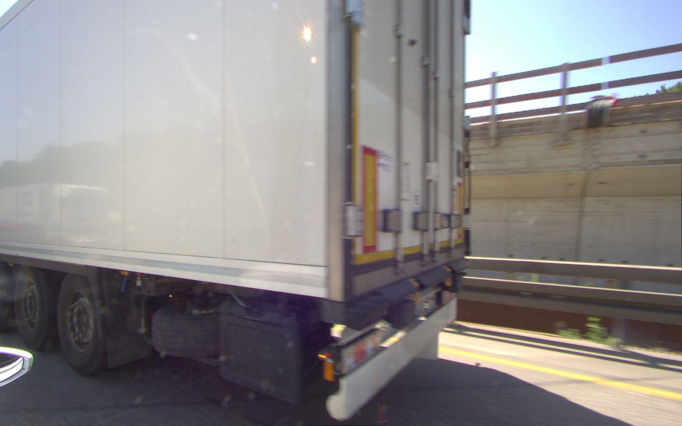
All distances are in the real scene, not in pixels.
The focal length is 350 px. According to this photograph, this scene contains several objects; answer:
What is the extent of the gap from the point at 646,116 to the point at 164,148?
875 centimetres

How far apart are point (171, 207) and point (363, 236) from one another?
1.61 metres

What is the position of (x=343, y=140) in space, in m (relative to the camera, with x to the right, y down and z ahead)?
(0.01, -0.35, 1.60)

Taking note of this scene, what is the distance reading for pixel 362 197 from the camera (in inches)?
58.1

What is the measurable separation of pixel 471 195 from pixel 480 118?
76cm

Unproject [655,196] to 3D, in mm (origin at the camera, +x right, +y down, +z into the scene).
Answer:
(6924, -499, 7690)

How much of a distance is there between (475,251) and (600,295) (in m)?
7.24

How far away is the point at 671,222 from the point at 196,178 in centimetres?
972

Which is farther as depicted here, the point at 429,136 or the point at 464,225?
the point at 464,225

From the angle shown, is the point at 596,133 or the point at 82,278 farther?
the point at 596,133

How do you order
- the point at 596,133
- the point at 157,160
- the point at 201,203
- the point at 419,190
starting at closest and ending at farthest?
1. the point at 419,190
2. the point at 201,203
3. the point at 157,160
4. the point at 596,133

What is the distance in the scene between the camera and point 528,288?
9033 millimetres

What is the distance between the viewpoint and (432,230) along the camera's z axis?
191cm

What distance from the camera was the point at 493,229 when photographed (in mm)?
3689

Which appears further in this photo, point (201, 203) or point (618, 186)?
point (618, 186)

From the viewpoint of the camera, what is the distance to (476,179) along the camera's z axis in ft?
9.73

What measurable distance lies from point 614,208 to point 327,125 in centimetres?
907

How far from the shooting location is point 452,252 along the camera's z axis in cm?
245

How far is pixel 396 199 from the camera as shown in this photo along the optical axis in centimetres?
156

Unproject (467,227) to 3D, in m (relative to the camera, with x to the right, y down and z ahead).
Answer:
(0.99, 0.06, 2.75)

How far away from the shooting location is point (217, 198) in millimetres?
2219

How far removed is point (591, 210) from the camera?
831 cm

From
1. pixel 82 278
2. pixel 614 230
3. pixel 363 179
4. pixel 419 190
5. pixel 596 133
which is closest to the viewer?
pixel 363 179
